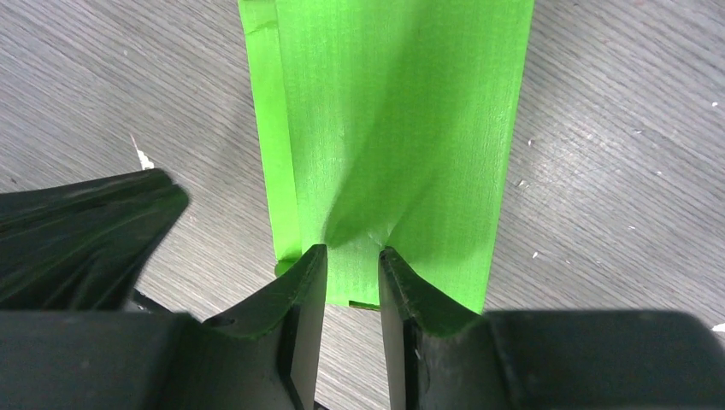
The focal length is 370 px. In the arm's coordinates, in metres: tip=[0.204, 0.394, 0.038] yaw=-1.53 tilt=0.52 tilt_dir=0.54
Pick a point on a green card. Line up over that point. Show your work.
Green card: pixel (386, 77)
Where the gripper would land: (350, 254)
Gap right in the picture ≈ 0.012 m
Gap up in the picture ≈ 0.069 m
Picture right, in the arm's axes = (cos(yaw), sin(yaw)) = (cos(-1.53), sin(-1.53)) = (0.041, -0.999)
Picture up, in the arm's axes = (-sin(yaw), cos(yaw)) = (0.999, 0.041)
Move = gap right · picture right + gap up · picture up = 0.012 · (0.041, -0.999) + 0.069 · (0.999, 0.041) = (0.069, -0.009) m
Target = tip + move = (0.204, 0.394) + (0.069, -0.009) = (0.273, 0.385) m
Distance to move = √(0.069² + (-0.009)²) = 0.070 m
Lined up already (within 0.02 m)? 0.070 ≥ 0.02, so no
